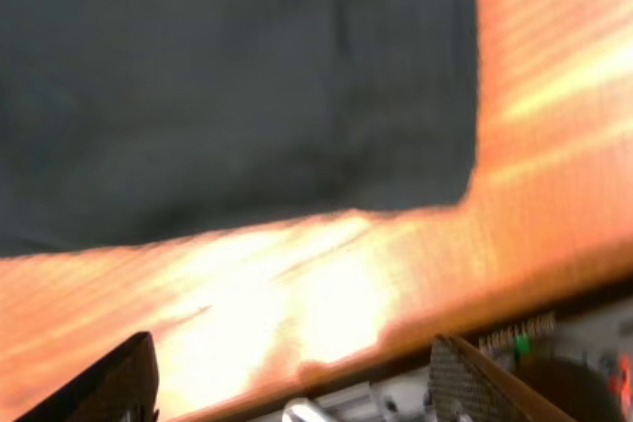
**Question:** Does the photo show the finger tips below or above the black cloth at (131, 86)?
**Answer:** below

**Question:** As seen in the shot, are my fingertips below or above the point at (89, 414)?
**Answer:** above

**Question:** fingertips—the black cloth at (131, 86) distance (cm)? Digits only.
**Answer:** 22.2

